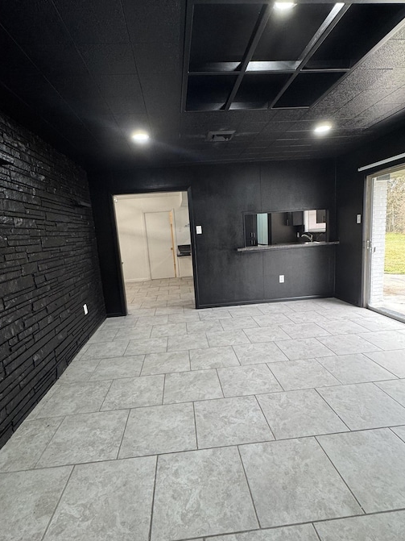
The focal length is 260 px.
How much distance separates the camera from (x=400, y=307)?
4.20 m

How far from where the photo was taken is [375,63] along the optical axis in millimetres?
2042

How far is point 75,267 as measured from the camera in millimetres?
3430

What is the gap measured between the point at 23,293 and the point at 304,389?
2.53 metres

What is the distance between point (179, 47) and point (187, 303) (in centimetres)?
410

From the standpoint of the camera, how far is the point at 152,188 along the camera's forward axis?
4.50 meters

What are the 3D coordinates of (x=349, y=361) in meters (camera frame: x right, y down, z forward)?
(1.48, 0.92, 2.65)

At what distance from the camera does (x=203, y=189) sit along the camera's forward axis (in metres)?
4.64

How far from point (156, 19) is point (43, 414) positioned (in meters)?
2.80

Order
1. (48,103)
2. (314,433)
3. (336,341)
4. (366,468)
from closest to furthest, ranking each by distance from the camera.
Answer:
1. (366,468)
2. (314,433)
3. (48,103)
4. (336,341)

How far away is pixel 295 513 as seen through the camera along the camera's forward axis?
4.11 ft

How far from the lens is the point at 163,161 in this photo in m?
4.23

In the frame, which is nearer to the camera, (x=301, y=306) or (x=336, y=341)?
(x=336, y=341)

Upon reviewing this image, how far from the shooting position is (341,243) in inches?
188

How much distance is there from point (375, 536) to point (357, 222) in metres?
4.09

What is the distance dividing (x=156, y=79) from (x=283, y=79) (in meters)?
1.09

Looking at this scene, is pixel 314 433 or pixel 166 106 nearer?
pixel 314 433

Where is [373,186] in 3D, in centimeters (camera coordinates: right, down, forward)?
(255, -124, 404)

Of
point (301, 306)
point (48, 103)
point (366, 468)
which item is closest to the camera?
point (366, 468)

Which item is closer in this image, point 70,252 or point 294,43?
point 294,43

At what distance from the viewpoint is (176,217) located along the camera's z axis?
7953 millimetres

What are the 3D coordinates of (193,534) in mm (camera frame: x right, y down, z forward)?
(-42, 1226, 1180)

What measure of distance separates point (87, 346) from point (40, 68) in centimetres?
287
